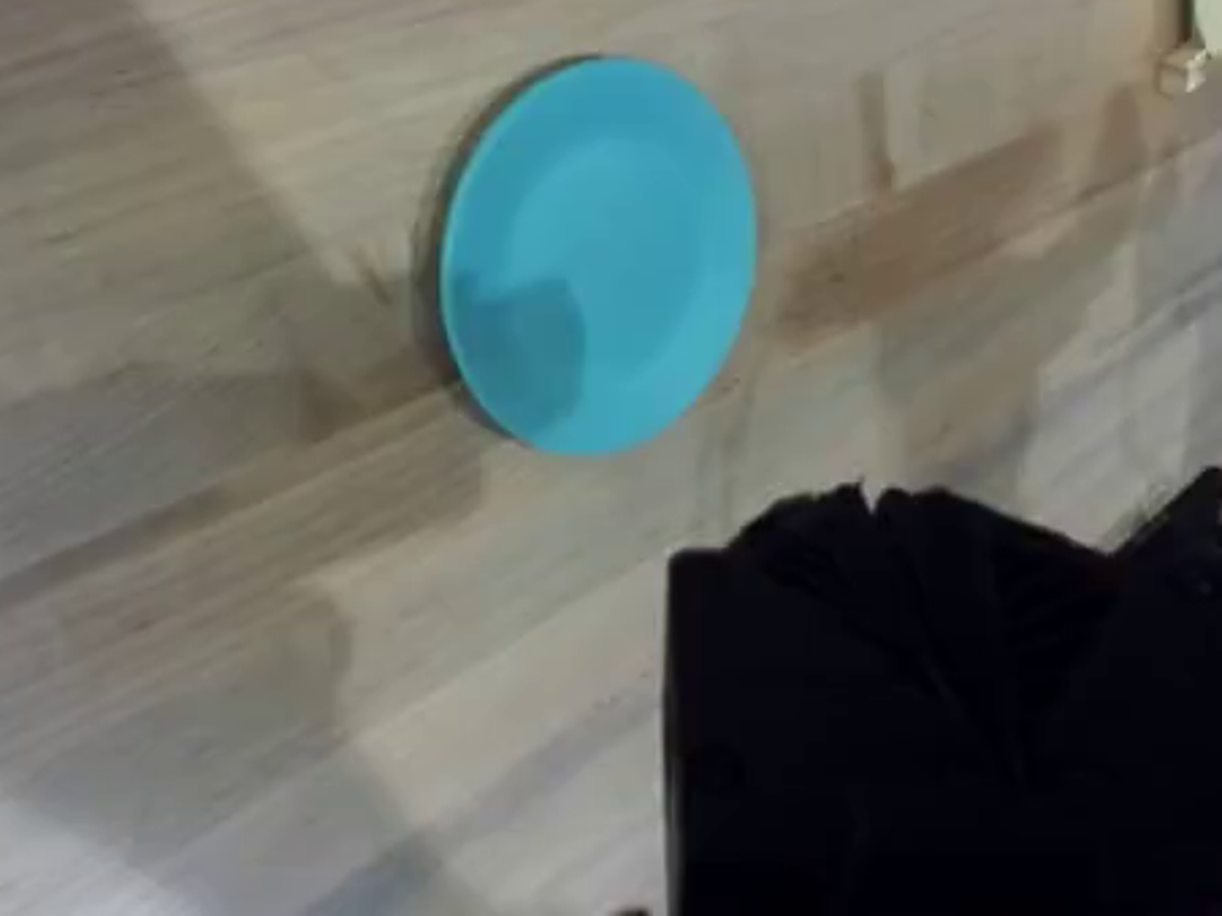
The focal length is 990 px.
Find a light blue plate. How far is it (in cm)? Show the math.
Pixel: (602, 212)
Endpoints: (598, 60), (598, 451)
Apparent size = 451 - 60 = 391 px
True size ≈ 11.3 cm
Distance from the camera = focal length · true size / apparent size = 990 · 11.3 / 391 = 28.6 cm
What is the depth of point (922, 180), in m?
0.385
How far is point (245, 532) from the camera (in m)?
0.247
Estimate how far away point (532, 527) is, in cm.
30.7
